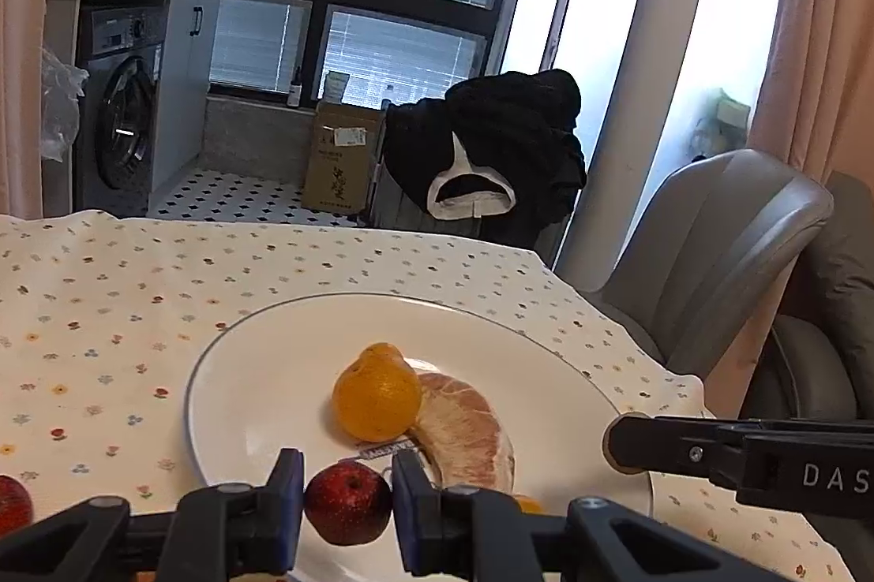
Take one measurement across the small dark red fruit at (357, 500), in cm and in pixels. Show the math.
Physical size: about 2.0 cm
Endpoints: (311, 525), (388, 485)
Size in the image = sqrt((388 - 311)^2 + (525 - 485)^2) = 87 px
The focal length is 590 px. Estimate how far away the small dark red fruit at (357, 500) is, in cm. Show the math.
Distance = focal length * physical size / size in the image = 590 * 2.0 / 87 = 13.6 cm
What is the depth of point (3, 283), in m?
0.316
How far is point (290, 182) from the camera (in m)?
2.719
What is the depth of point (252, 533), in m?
0.099
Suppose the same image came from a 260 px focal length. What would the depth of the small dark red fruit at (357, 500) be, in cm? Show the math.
Distance = focal length * physical size / size in the image = 260 * 2.0 / 87 = 6.0 cm
